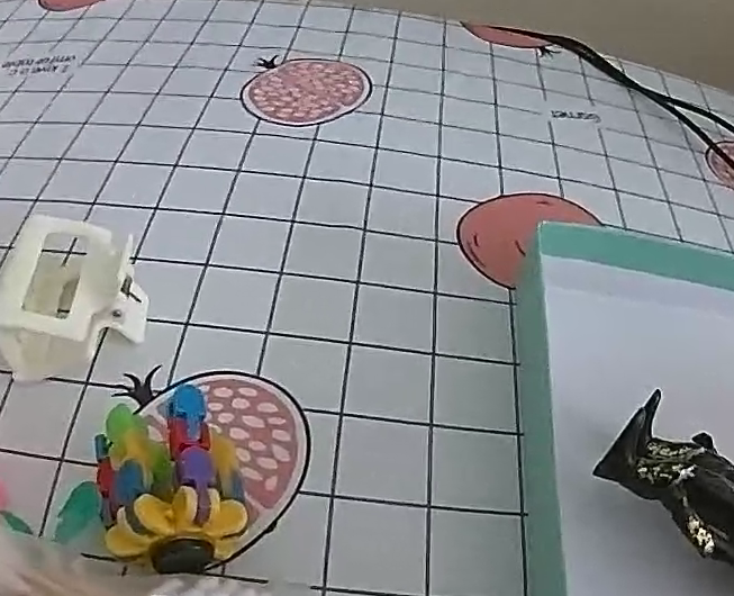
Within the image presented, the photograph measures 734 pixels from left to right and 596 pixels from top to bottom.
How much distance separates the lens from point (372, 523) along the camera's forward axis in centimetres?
19.5

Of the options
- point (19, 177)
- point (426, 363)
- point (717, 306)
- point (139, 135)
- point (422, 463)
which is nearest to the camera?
point (422, 463)

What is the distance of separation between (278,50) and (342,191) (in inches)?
5.26

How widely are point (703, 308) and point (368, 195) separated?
0.488 feet

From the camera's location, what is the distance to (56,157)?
0.979 ft

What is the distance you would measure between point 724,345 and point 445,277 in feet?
0.382

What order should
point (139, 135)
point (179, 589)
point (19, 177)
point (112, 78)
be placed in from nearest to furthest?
point (179, 589)
point (19, 177)
point (139, 135)
point (112, 78)

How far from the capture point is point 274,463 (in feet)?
0.674

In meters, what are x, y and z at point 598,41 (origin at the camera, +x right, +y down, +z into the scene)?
(0.172, -0.209, 0.498)

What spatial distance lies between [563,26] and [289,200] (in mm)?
324

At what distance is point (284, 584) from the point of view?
0.591ft

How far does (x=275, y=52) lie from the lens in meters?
0.374

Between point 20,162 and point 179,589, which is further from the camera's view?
point 20,162

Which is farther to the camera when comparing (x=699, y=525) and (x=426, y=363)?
(x=426, y=363)

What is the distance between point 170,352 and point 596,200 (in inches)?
7.99

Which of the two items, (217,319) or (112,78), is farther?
(112,78)

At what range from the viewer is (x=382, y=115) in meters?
0.339

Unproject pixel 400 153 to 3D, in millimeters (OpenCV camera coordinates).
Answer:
(14, -68, 318)

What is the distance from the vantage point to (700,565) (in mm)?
187

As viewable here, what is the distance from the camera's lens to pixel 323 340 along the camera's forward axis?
0.239 meters

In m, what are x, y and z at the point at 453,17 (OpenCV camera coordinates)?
(0.059, -0.220, 0.505)

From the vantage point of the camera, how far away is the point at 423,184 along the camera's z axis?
304 millimetres

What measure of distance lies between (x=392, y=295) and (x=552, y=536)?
0.115 meters
